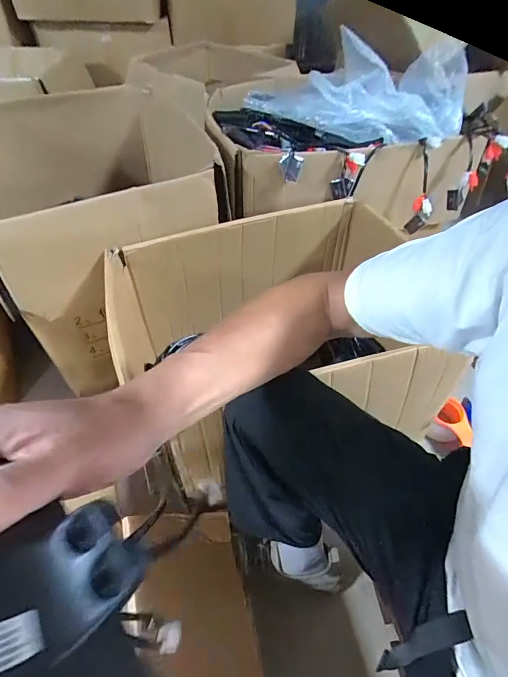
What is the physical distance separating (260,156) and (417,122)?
37.0 centimetres

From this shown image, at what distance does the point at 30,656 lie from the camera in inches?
5.75

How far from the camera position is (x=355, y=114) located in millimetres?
898

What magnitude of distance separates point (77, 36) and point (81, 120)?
2.653 ft

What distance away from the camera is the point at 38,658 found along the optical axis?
0.481 ft

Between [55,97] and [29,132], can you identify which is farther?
[29,132]

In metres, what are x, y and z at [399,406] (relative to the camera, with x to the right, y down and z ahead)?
(0.245, 0.115, 0.660)

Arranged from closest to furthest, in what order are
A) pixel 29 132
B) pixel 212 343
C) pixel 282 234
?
pixel 212 343, pixel 282 234, pixel 29 132

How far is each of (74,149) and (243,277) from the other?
0.770 metres

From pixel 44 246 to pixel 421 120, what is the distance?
844 millimetres

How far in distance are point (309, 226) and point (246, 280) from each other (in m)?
0.180

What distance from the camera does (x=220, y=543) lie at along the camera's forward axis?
2.117 ft

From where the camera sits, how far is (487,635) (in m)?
0.354

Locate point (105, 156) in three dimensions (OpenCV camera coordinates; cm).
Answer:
(-48.1, -59.1, 126.8)

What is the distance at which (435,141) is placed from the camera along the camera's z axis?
88.1 cm

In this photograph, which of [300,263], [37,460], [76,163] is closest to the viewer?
[37,460]

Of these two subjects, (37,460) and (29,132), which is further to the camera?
(29,132)

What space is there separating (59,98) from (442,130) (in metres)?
0.928

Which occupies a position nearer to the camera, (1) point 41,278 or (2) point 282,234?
(1) point 41,278

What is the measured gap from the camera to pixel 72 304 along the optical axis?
0.784 meters

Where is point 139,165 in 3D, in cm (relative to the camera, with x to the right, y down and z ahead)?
(-39.5, -59.8, 135.1)

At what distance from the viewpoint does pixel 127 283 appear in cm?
83.4

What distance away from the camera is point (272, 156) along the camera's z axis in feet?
2.753
